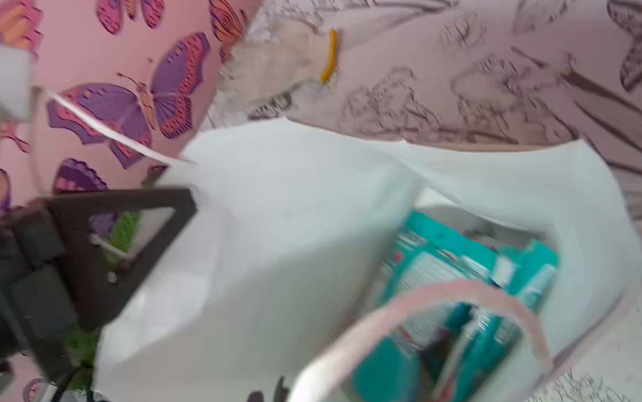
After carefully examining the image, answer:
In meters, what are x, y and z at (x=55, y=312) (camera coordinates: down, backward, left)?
(0.044, -0.151, 0.112)

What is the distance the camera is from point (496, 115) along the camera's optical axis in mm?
428

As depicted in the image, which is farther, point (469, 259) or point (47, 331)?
point (469, 259)

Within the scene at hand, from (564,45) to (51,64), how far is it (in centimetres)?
62.5

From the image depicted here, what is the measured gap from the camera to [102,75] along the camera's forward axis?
22.09 inches

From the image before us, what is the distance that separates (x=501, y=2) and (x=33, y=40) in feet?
1.934

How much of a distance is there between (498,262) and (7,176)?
0.609 m

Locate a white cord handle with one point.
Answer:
(432, 298)

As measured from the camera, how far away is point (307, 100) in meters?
0.556

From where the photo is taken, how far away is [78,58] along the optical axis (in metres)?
0.527

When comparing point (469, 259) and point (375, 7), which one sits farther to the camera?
point (375, 7)

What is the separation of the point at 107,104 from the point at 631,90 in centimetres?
64.3

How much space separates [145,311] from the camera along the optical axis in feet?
0.728

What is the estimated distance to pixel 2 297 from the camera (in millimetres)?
140

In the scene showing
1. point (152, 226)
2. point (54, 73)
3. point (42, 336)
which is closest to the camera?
point (42, 336)

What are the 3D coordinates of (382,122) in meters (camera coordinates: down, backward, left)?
(-0.090, -0.487, -0.071)

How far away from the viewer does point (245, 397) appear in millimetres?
230

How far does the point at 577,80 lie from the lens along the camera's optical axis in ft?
1.329
